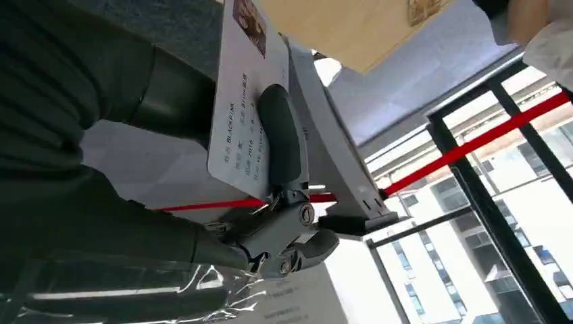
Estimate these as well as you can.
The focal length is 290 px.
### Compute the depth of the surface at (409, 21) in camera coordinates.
It's about 0.51m away.

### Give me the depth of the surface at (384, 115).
3.36m, roughly.

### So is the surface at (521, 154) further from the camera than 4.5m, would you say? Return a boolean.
false

